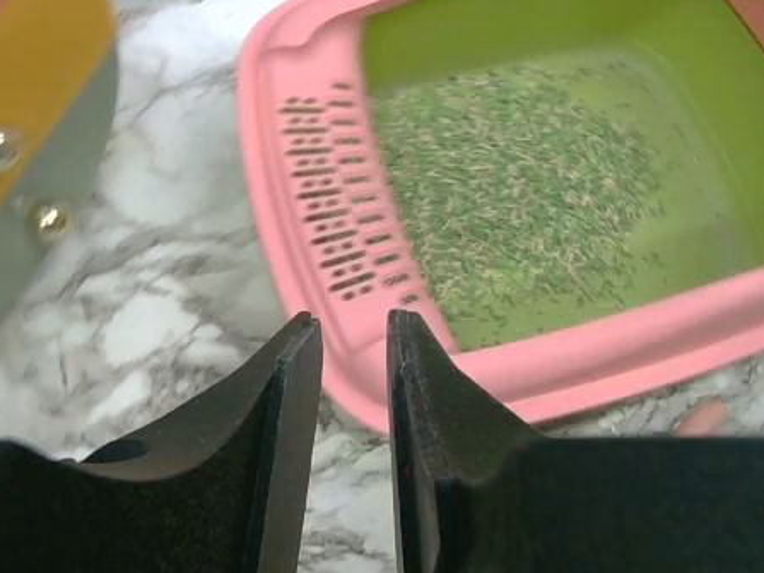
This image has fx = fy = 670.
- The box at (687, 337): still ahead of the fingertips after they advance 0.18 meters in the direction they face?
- No
